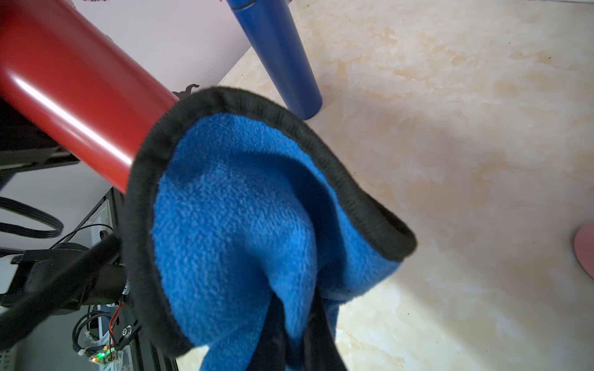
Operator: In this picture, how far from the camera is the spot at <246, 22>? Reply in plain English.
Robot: The spot at <246, 22> appears at a camera distance of 245 mm.
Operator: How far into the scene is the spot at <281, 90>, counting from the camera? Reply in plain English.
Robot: The distance from the camera to the spot at <281, 90> is 332 mm.
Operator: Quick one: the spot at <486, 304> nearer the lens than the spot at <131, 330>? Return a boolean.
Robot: true
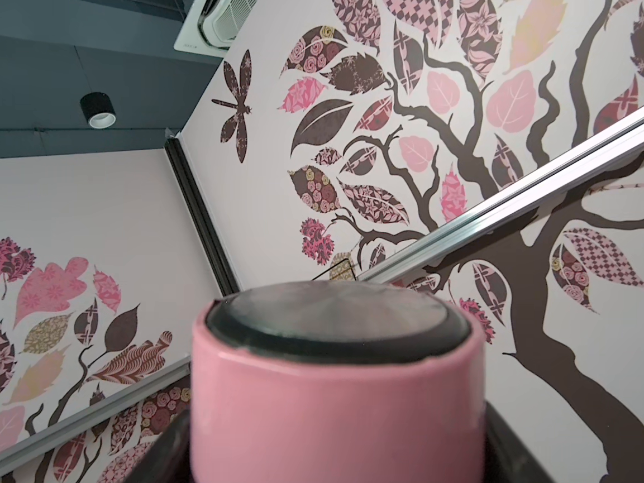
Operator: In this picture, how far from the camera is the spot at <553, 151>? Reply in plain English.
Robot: The spot at <553, 151> appears at a camera distance of 442 mm.
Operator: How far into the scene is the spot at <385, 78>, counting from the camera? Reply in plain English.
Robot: The distance from the camera to the spot at <385, 78> is 562 mm.
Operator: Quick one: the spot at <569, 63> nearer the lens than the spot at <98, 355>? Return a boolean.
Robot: true
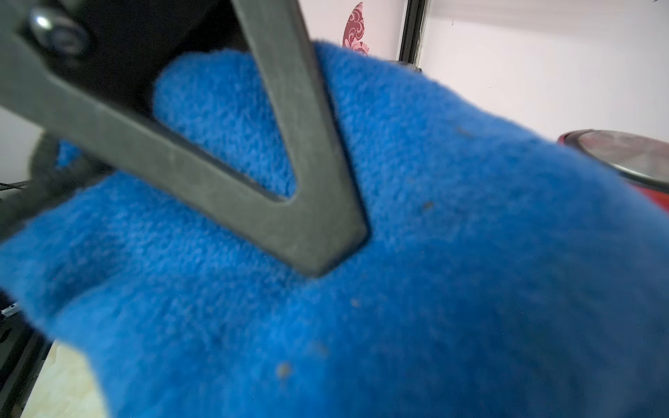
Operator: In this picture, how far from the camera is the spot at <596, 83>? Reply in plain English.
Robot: The spot at <596, 83> appears at a camera distance of 342 mm.
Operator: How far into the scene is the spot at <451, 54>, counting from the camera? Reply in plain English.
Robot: The distance from the camera to the spot at <451, 54> is 546 mm.
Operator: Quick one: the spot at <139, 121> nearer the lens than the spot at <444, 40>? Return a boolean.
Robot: true
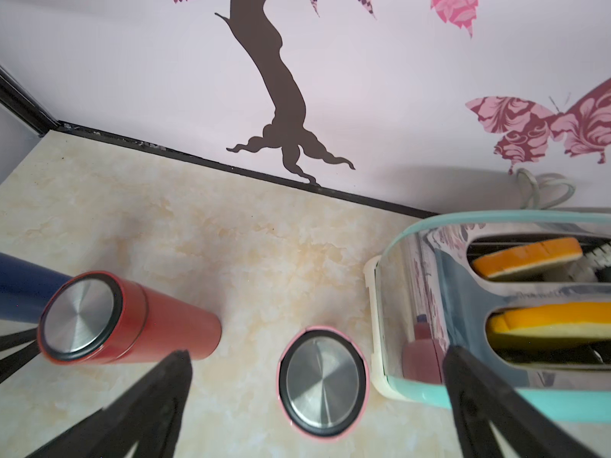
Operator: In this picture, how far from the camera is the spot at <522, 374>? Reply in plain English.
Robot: The spot at <522, 374> appears at a camera distance of 198 mm.
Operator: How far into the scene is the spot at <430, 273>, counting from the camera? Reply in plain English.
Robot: The distance from the camera to the spot at <430, 273> is 263 mm.
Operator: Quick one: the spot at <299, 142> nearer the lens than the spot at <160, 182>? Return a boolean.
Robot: true
